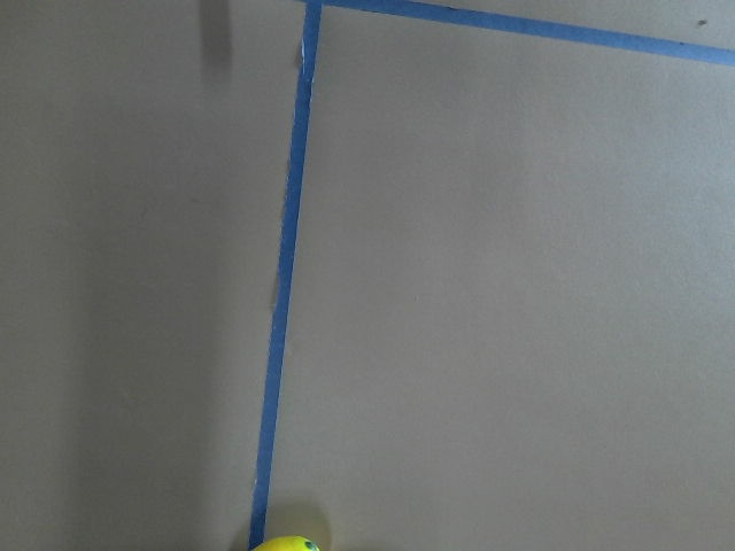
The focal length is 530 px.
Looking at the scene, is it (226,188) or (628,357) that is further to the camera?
(628,357)

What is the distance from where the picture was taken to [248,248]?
0.343m

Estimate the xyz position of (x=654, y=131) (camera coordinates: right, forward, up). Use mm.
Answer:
(192, 356, 96)

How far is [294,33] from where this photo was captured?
1.106 ft

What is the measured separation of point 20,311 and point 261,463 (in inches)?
7.17

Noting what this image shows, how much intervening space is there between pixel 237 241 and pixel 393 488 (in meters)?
0.196

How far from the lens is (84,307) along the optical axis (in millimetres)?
339

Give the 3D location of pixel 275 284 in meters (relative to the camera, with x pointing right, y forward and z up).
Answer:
(-0.061, 0.346, -0.007)

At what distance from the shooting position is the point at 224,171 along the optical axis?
0.339 m

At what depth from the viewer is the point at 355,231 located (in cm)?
34.7

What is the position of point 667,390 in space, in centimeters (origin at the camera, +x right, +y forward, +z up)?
(20.8, 36.9, -8.1)

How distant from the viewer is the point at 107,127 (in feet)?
1.093

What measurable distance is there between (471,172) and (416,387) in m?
0.148

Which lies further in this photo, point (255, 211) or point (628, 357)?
point (628, 357)

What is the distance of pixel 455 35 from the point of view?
0.344 meters

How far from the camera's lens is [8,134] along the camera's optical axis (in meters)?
0.329

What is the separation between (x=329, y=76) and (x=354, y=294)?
14.1 centimetres

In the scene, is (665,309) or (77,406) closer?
(77,406)

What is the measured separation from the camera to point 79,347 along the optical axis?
340mm

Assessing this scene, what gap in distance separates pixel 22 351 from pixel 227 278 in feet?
0.454

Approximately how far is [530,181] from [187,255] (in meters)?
0.229
